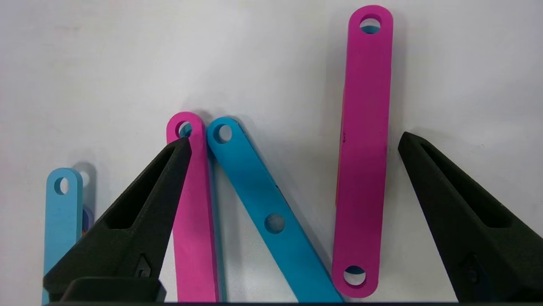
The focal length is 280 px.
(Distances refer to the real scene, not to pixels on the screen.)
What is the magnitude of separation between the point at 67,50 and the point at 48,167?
0.240ft

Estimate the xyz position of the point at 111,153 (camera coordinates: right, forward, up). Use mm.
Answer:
(-93, 158, 2)

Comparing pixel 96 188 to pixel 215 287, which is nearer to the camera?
pixel 215 287

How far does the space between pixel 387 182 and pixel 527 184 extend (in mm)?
59

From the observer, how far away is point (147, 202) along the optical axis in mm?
86

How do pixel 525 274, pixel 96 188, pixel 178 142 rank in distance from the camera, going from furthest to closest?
pixel 96 188, pixel 178 142, pixel 525 274

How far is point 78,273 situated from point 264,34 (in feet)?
0.433

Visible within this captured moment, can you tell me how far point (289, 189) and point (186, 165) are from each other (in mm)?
50

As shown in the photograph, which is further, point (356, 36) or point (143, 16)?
point (143, 16)

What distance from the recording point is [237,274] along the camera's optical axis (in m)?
0.139

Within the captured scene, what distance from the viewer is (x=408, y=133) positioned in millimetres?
122

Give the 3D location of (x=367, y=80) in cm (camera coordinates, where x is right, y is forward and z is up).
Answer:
(4.3, 12.6, 3.5)

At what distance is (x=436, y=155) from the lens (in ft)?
0.341

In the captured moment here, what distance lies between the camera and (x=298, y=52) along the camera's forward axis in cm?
14.4

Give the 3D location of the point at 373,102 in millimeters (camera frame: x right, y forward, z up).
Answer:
(45, 125, 25)

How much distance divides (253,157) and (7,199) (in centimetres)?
15.8

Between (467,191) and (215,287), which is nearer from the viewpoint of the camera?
(467,191)

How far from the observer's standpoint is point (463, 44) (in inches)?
5.16

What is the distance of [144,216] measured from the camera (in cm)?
8.1

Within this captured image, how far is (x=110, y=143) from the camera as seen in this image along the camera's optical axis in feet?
0.521

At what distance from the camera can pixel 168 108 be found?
154mm

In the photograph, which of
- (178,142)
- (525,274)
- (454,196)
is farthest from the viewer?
(178,142)

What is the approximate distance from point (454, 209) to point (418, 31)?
0.094 metres
